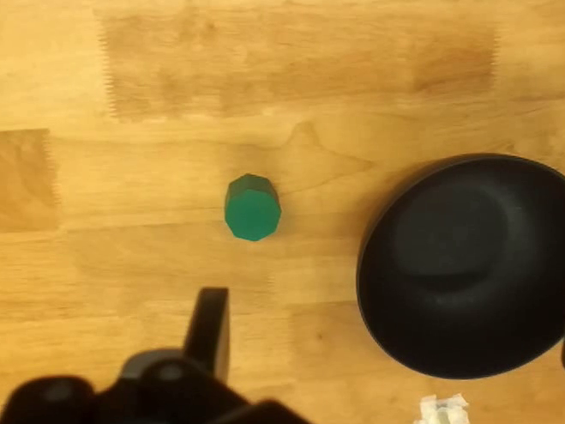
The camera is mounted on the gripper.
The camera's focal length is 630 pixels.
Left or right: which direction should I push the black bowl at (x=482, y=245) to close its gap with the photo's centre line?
left
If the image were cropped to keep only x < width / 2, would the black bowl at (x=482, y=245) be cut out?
yes
